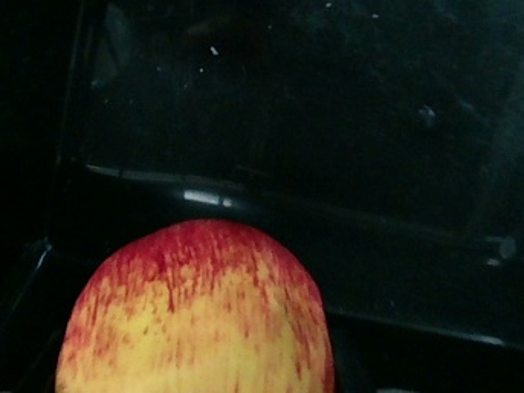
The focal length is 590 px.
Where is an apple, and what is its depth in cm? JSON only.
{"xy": [197, 372], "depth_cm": 11.9}
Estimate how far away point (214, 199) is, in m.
0.270
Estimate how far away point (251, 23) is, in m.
0.238
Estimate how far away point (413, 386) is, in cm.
27.6
